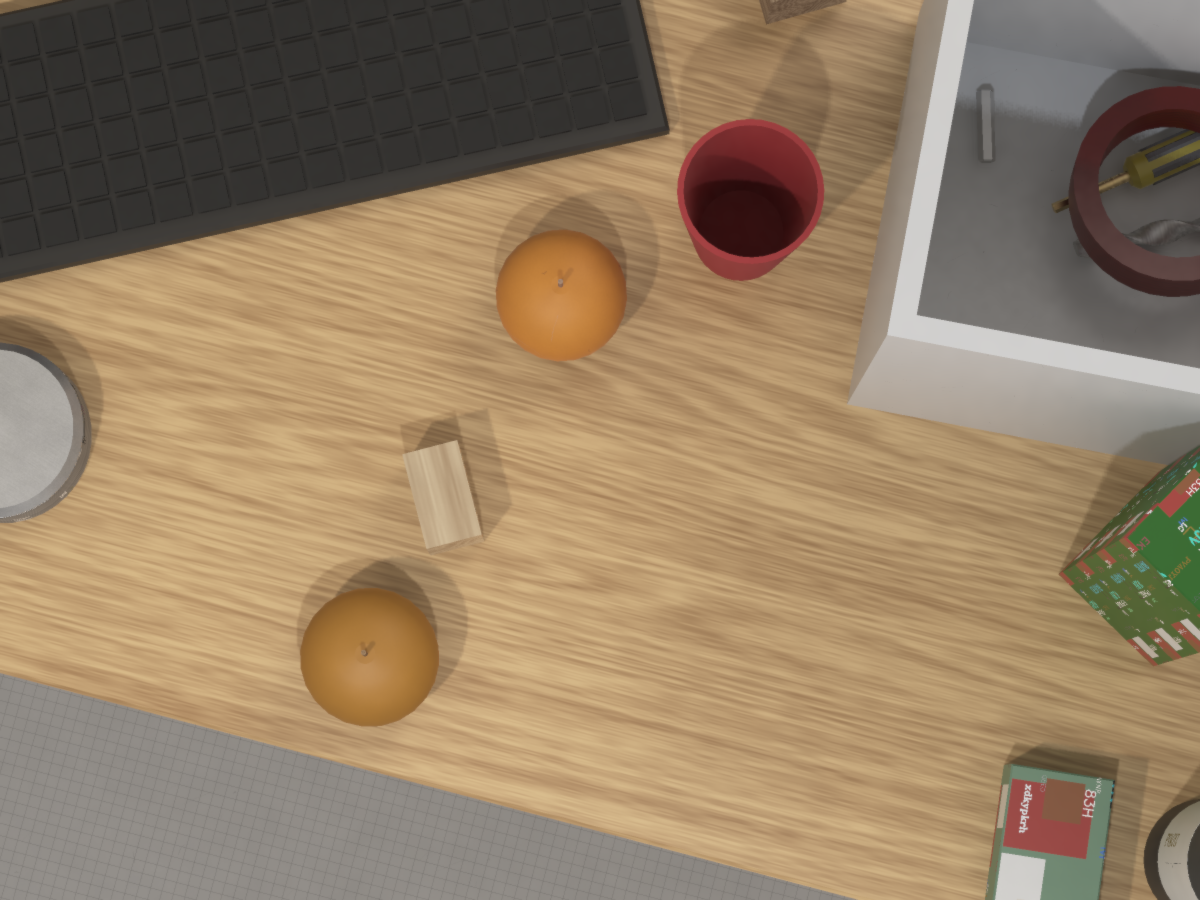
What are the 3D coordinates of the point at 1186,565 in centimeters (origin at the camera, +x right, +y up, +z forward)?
(25.0, -4.9, 135.9)

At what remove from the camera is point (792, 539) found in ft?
5.109

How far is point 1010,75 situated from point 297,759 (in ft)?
3.531

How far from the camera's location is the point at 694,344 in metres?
1.569

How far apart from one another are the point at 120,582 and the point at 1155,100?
554 mm

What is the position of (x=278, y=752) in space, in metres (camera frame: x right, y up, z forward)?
(-0.249, -0.234, 2.469)

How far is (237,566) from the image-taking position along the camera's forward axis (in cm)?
155.5

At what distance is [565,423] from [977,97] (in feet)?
0.853

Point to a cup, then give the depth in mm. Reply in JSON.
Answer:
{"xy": [749, 197], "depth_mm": 1573}

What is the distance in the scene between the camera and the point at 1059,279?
1569 millimetres

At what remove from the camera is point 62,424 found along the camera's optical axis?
1.528 m

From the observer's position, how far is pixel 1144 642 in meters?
1.517

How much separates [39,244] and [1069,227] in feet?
1.659

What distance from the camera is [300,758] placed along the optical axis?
2.468 m

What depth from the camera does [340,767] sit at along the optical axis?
2.467m
